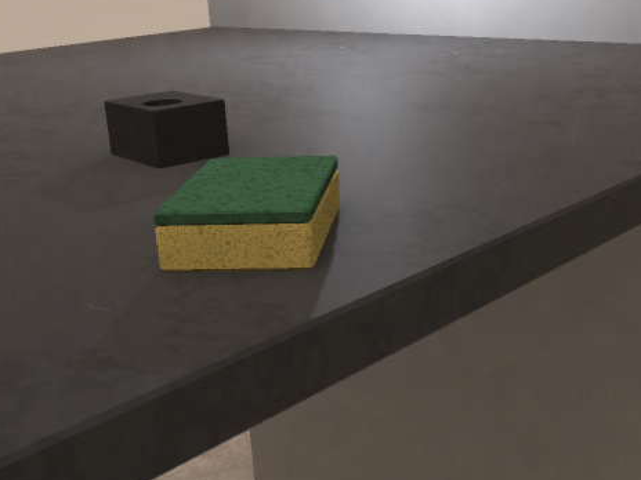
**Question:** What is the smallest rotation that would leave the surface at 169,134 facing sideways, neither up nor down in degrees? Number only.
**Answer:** 0

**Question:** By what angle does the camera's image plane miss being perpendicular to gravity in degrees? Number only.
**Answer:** 73

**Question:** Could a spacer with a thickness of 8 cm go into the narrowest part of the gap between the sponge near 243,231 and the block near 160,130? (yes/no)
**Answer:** yes

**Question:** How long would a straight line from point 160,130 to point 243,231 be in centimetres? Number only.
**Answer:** 22

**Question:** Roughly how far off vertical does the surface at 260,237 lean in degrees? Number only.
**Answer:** 0

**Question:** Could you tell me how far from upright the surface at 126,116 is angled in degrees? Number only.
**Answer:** 0

